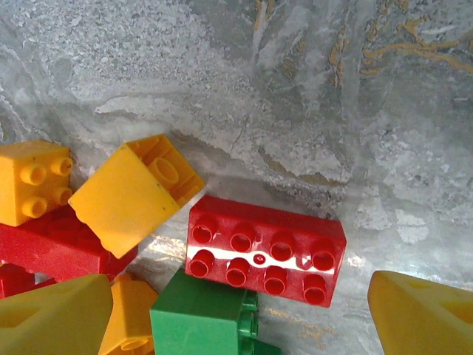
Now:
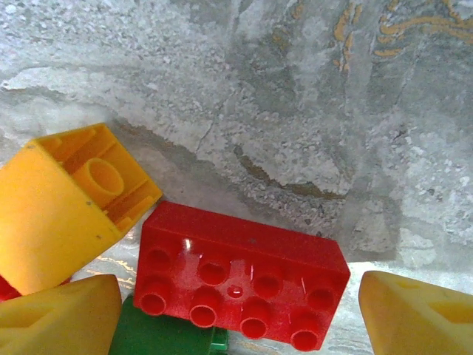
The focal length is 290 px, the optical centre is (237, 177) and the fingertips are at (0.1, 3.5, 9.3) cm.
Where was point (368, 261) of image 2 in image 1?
[370, 237]
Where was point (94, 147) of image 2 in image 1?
[157, 150]
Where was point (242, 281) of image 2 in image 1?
[264, 251]
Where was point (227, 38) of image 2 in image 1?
[250, 69]
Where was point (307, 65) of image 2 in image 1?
[310, 84]
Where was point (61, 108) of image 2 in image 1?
[134, 124]
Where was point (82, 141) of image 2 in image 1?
[150, 146]
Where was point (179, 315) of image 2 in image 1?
[218, 278]
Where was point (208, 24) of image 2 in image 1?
[237, 60]
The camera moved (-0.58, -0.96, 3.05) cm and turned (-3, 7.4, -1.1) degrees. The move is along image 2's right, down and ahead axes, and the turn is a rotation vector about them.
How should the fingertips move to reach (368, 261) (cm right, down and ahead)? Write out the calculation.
Same point in image 1: (370, 237)
Lens distortion: small
Corrected for the turn = (370, 237) rotated by (3, -7.4, 1.1) degrees = (325, 221)
Shift in x = 325 - 368 = -43 px
Pixels from centre = 325 - 237 = 88 px
Depth = (focal length × move right - pixels from centre × move ahead) / shift = (290 × (-0.58) - 88 × 3.05) / (-43) = (-168.2 - 268.4) / (-43) = -436.6 / (-43) = 10.2 cm
Right of the camera = (x - centre x) × depth / focal length = (368 - 237) × 10.2 / 290 = 4.6 cm
Down from the camera = (y - centre y) × depth / focal length = (261 - 177) × 10.2 / 290 = 3.0 cm
Offset = (right, down, depth) - fingertips = (4.6, 3.0, 10.2) - (0.1, 3.5, 9.3) = (4.5, -0.5, 0.9) cm
Would closing now pinch that exact spot? maybe
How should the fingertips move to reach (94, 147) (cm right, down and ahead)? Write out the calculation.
Same point in image 1: (157, 150)
Lens distortion: small, but there's too little parallax to triangulate reliably
Depth by eye ≈ 8.4 cm
Right of the camera = (x - centre x) × depth / focal length = (94 - 237) × 8.4 / 290 = -4.1 cm
Down from the camera = (y - centre y) × depth / focal length = (147 - 177) × 8.4 / 290 = -0.9 cm
Offset = (right, down, depth) - fingertips = (-4.1, -0.9, 8.4) - (0.1, 3.5, 9.3) = (-4.2, -4.4, -0.9) cm
Would closing now pinch that exact spot? no
